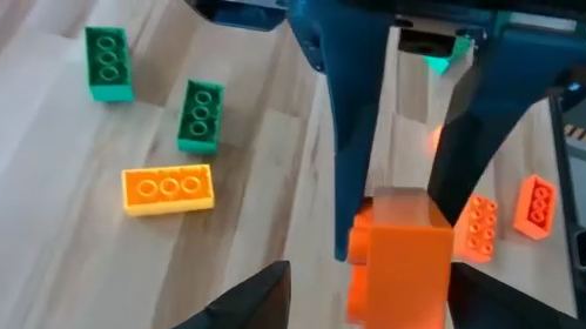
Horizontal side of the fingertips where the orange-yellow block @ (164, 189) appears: left
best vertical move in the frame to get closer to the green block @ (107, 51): up
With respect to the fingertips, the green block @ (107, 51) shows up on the left side of the frame.
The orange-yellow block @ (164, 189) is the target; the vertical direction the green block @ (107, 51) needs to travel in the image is down.
